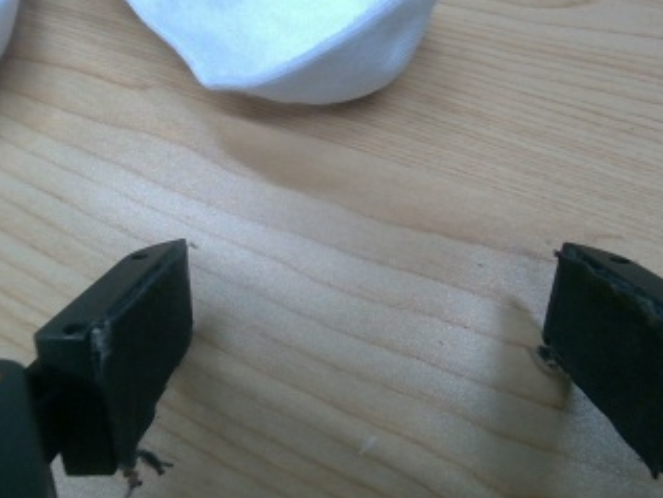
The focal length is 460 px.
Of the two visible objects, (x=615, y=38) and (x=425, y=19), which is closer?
(x=425, y=19)

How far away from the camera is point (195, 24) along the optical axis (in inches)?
4.98

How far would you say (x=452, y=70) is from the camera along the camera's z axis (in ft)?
0.470

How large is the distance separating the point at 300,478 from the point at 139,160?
92 mm

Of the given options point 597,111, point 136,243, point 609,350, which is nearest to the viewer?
point 609,350

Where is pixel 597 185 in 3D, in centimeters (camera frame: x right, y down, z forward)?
(7.3, -1.8, 12.6)

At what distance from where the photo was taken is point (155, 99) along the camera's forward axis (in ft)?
0.445

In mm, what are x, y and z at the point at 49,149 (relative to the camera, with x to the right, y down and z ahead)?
(-80, -28, 127)

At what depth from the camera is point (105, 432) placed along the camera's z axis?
64mm

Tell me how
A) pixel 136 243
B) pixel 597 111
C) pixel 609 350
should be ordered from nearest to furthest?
pixel 609 350
pixel 136 243
pixel 597 111

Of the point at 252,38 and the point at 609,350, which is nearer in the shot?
the point at 609,350

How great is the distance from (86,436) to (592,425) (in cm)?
10.1

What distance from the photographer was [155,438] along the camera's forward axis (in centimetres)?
10.0

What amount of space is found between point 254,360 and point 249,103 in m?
0.077

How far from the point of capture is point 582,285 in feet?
0.267

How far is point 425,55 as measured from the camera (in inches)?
5.76

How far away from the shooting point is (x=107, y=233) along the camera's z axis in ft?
0.387

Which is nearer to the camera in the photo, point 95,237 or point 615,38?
point 95,237

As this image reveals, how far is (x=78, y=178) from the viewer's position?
4.90 inches

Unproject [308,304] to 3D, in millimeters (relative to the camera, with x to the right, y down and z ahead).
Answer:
(-6, 13, 111)

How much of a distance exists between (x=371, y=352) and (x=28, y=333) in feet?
0.272

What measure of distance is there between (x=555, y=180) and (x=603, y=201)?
14 mm
